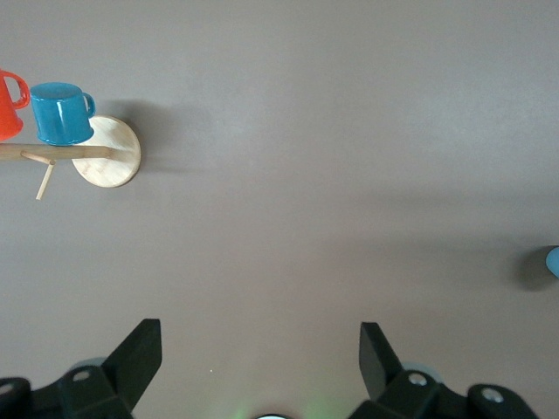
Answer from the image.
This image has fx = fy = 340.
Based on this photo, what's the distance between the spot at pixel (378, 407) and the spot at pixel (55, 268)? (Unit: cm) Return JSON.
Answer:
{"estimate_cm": 76.3}
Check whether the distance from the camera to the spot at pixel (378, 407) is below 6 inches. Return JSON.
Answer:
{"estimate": true}
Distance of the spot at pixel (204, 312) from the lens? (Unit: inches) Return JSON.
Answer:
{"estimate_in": 26.5}
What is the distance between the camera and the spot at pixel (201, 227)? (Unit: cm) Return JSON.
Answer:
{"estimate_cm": 64.4}
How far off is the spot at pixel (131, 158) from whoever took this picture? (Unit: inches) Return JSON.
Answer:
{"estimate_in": 24.4}
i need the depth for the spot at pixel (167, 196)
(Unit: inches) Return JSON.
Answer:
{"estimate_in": 25.1}
